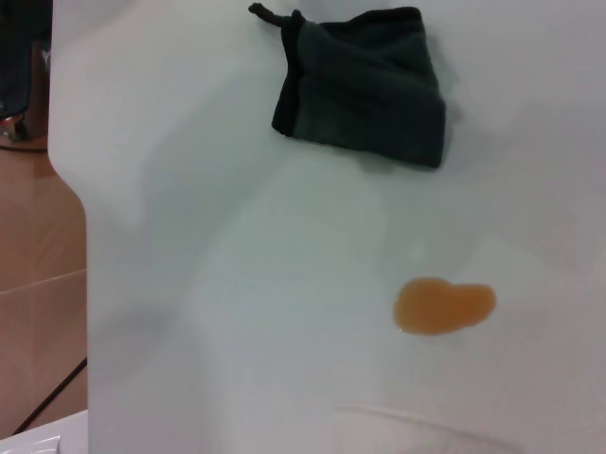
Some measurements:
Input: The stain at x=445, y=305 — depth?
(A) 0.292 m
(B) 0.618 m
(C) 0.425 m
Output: (A) 0.292 m
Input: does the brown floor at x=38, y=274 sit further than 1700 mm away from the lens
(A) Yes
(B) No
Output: (B) No
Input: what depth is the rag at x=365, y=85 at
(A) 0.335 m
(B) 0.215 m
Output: (A) 0.335 m
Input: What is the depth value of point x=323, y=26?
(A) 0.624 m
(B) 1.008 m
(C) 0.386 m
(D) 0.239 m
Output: (C) 0.386 m
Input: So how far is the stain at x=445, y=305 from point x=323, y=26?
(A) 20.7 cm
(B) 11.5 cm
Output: (A) 20.7 cm
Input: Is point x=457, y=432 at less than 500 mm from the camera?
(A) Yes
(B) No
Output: (A) Yes
